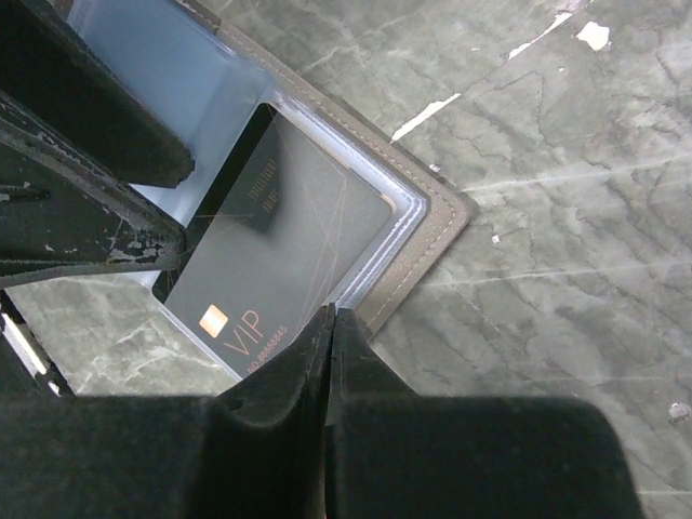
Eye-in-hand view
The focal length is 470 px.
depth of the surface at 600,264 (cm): 13.5
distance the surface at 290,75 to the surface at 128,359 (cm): 14.2
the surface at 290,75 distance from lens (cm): 15.1
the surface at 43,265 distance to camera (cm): 11.3
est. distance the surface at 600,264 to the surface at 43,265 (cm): 14.9
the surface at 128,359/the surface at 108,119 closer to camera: surface at 108,119
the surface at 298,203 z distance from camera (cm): 15.0
